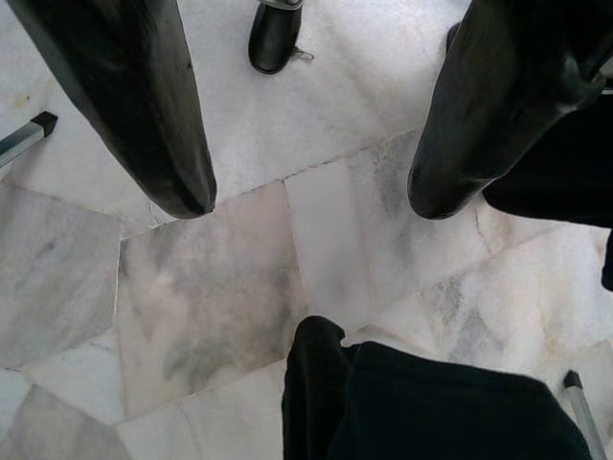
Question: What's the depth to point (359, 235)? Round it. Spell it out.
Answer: Sixty-nine centimetres.

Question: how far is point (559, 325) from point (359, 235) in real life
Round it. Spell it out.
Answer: Forty-seven centimetres.

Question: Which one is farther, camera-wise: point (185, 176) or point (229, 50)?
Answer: Point (229, 50).

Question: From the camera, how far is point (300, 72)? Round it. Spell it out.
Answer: Sixty-three centimetres.

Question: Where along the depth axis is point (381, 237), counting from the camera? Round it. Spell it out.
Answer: Seventy centimetres.

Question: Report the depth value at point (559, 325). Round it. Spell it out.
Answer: Seventy-seven centimetres.

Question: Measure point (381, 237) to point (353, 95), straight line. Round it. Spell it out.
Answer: Twenty-five centimetres.

